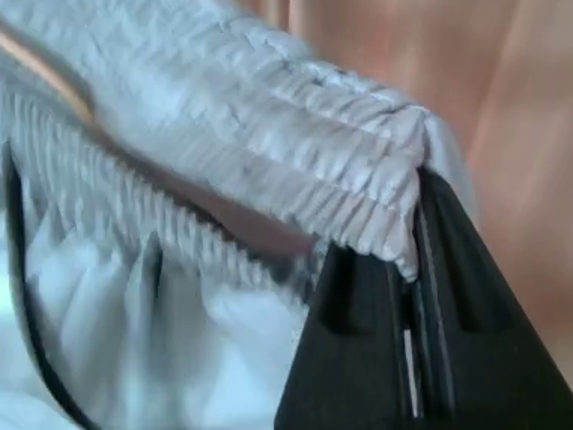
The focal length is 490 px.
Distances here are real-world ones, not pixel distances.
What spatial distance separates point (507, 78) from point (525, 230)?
0.754 ft

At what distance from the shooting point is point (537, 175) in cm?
56.1

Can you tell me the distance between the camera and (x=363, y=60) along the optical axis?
0.595 m

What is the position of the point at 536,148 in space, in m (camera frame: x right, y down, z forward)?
(0.294, -0.079, 0.535)

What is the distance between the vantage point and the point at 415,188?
112 mm

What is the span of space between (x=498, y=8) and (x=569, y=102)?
0.416 ft

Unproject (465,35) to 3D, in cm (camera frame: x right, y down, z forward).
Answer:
(19.2, -19.2, 49.5)

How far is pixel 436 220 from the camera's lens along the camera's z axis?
0.105 meters

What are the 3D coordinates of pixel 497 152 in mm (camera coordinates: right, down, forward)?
(261, -77, 572)

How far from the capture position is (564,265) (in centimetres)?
62.8

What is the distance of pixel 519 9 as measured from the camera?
44.6 centimetres

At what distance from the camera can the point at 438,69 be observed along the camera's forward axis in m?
0.542

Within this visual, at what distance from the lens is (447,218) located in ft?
0.341

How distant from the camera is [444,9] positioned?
490 millimetres
